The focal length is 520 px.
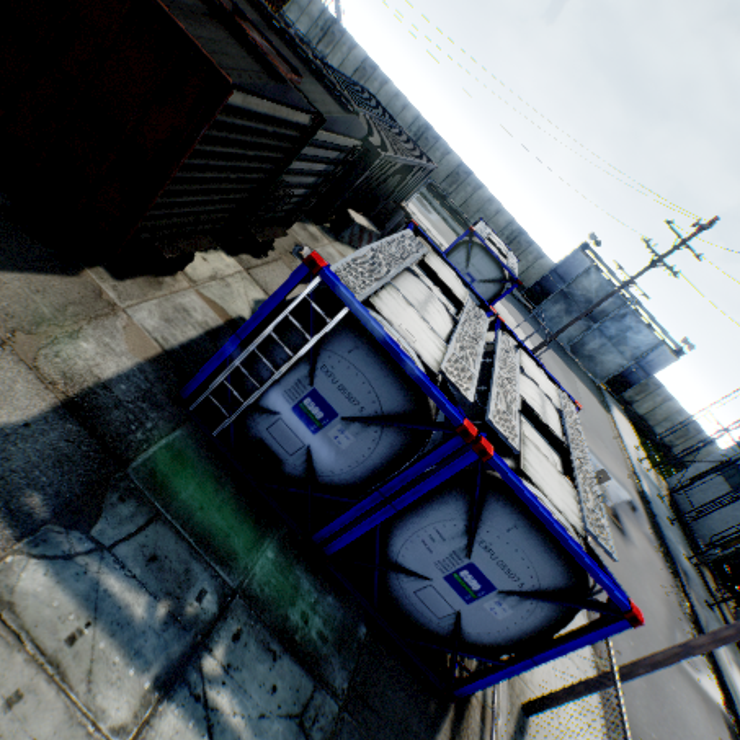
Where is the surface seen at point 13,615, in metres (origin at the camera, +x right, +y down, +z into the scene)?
(-3.10, 2.12, 4.36)

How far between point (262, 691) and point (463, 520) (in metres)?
3.09

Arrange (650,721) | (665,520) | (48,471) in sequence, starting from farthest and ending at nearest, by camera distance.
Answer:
(665,520) > (650,721) > (48,471)

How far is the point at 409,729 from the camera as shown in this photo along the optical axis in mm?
6909

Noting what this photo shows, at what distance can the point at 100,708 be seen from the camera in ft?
14.6

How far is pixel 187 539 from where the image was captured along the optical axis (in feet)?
20.1

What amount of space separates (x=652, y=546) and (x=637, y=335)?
23.2 meters

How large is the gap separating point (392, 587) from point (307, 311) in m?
4.13

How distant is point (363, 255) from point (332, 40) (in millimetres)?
40985

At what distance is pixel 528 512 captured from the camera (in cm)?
676

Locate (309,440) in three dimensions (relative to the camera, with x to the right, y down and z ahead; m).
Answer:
(-0.83, 0.94, 6.99)

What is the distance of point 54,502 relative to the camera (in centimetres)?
520

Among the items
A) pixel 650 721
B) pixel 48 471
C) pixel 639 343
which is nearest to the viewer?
pixel 48 471

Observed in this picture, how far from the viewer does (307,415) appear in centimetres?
688

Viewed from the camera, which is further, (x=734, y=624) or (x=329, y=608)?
(x=734, y=624)

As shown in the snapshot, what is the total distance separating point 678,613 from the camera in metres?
20.0

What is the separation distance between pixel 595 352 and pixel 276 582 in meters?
41.6

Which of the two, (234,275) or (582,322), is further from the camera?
(582,322)

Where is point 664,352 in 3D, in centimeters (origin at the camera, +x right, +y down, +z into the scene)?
(2259, -144, 4217)

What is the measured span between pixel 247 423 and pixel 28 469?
2797 millimetres

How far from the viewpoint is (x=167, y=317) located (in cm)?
835

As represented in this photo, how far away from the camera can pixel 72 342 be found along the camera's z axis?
21.7 ft

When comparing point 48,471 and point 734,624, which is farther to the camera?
point 734,624
